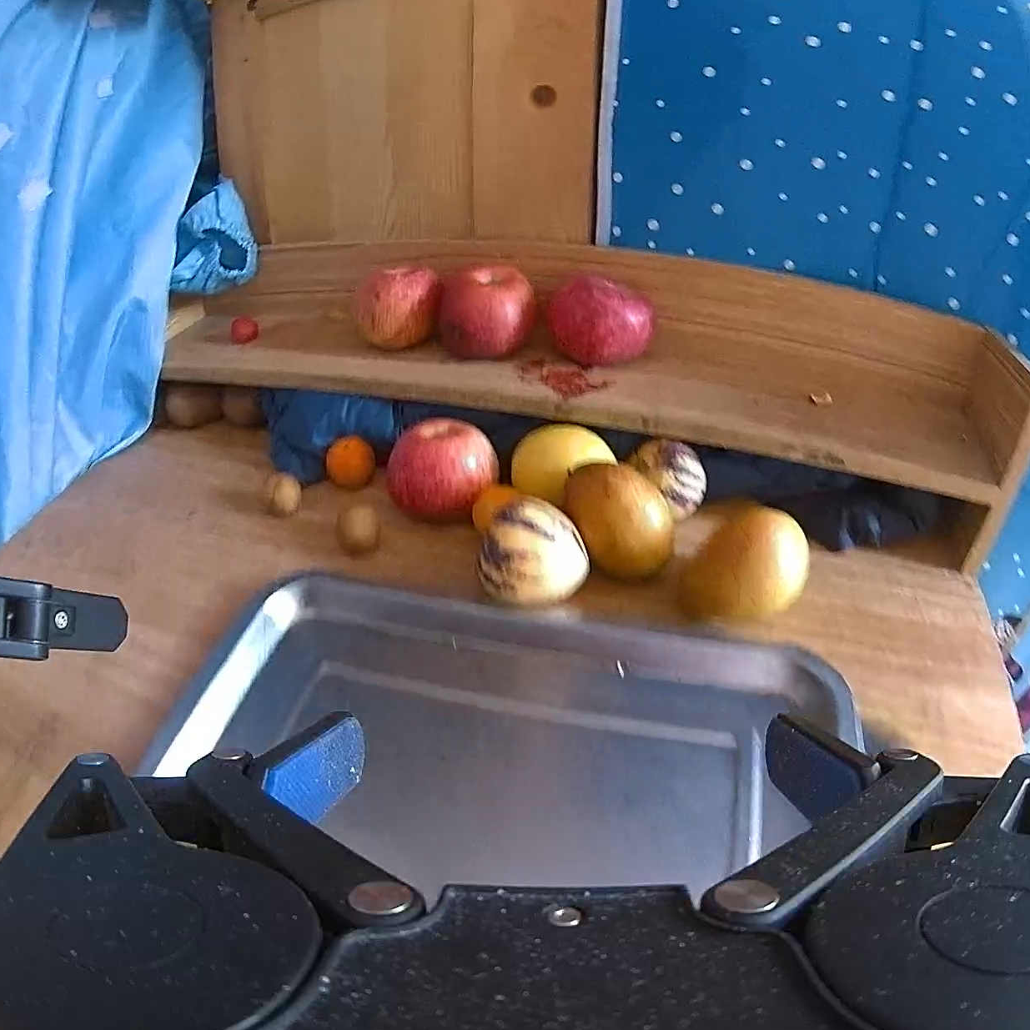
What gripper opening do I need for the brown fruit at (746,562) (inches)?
3 in
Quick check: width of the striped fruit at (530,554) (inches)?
2 in
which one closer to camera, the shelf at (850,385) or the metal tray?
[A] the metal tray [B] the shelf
[A]
